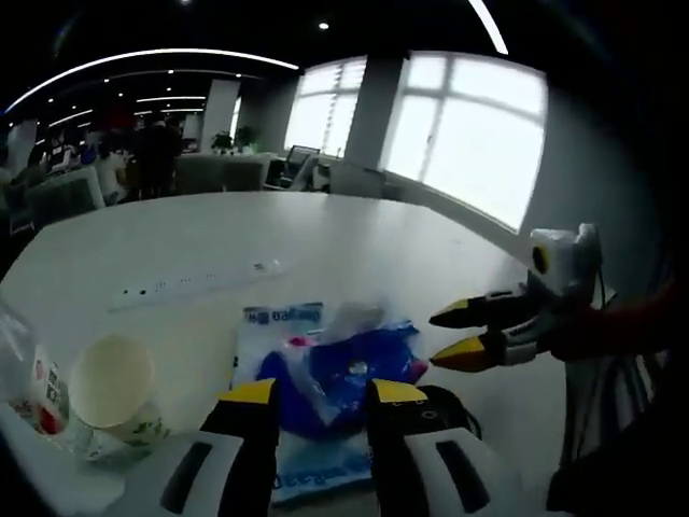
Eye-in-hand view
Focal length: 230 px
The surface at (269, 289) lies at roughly 0.319 m from the camera.
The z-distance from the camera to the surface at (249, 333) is 0.232 m.
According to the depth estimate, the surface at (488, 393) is 0.210 m from the camera.
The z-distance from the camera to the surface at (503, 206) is 1.488 m.
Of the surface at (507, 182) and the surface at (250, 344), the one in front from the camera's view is the surface at (250, 344).
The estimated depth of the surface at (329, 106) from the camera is 2.774 m.
